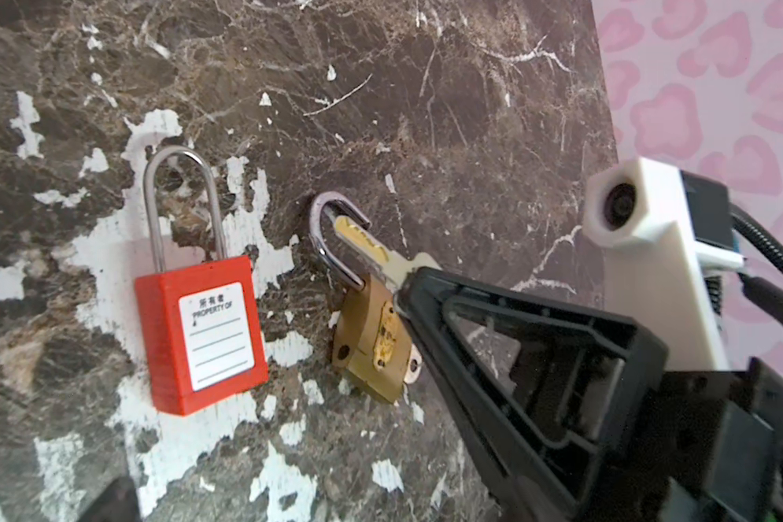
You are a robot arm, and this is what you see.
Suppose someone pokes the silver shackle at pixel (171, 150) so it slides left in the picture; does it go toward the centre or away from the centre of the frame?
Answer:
Away from the centre
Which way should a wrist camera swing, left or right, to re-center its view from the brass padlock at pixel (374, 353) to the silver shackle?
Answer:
Left
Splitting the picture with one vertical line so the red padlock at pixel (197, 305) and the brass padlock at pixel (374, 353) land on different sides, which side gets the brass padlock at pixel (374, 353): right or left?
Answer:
Right
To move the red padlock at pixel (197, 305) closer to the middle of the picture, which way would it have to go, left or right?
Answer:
Right
